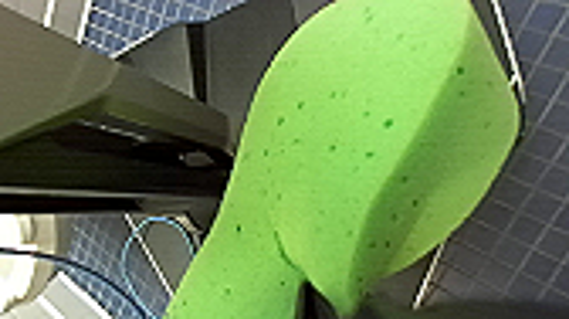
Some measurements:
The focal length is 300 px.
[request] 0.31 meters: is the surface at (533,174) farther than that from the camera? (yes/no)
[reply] Yes.
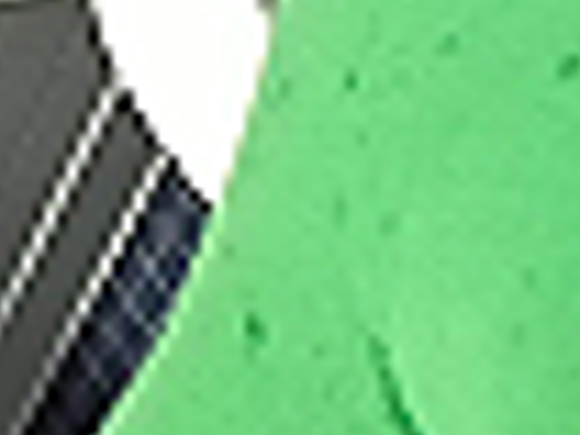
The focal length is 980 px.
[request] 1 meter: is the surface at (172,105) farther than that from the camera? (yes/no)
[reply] No.
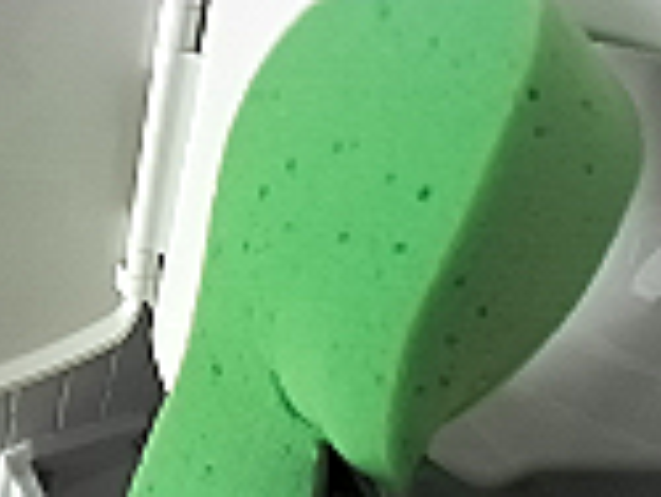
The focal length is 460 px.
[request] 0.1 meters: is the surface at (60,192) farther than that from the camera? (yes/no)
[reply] Yes.
